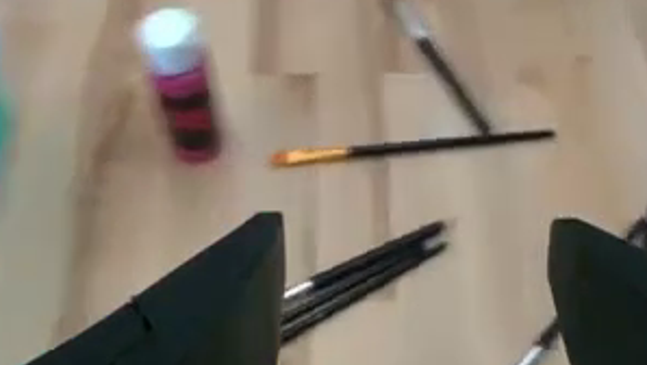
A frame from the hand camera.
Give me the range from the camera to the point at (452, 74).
That's 0.448 meters.

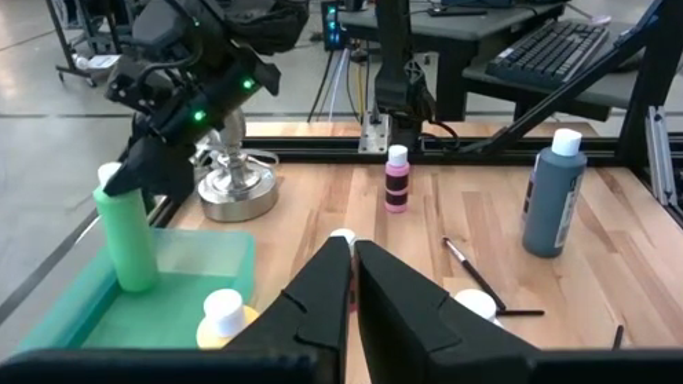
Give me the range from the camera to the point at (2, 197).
That's 2.076 meters.

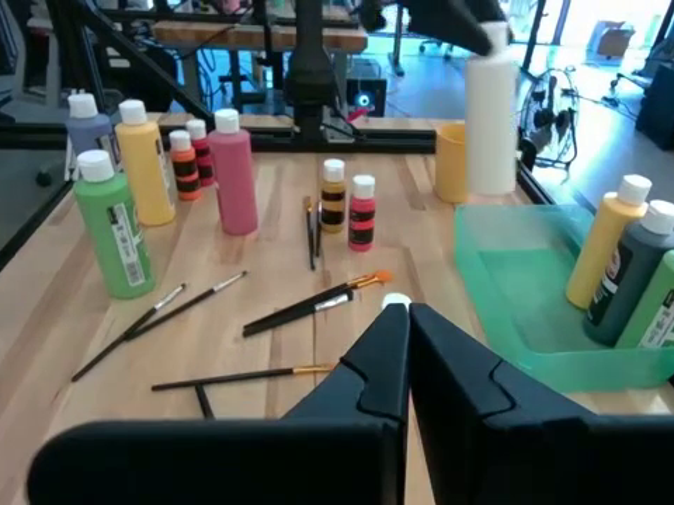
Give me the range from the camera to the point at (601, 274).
That's 0.480 meters.

